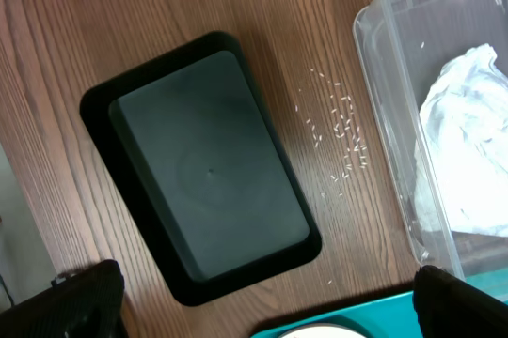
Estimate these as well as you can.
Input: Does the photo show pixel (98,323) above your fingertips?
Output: no
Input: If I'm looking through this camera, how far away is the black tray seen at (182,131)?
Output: 366 millimetres
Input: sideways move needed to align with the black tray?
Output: left: 106 millimetres
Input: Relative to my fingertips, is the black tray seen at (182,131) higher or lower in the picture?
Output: higher
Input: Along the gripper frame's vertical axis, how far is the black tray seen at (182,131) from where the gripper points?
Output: down: 48 millimetres
